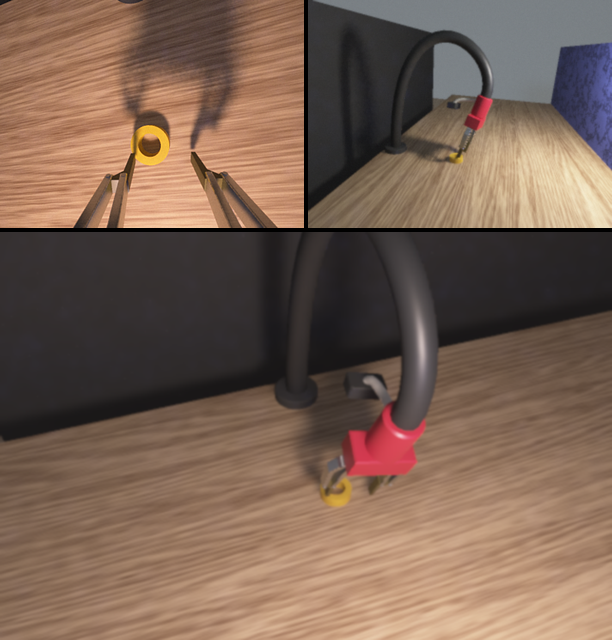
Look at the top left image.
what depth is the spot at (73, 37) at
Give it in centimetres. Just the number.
23.3
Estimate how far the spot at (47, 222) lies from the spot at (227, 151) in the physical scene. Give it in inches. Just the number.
12.6
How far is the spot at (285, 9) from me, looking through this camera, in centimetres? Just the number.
17.2
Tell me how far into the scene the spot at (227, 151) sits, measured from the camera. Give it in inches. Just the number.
7.1
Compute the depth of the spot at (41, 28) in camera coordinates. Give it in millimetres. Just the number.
247
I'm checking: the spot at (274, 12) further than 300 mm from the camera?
no
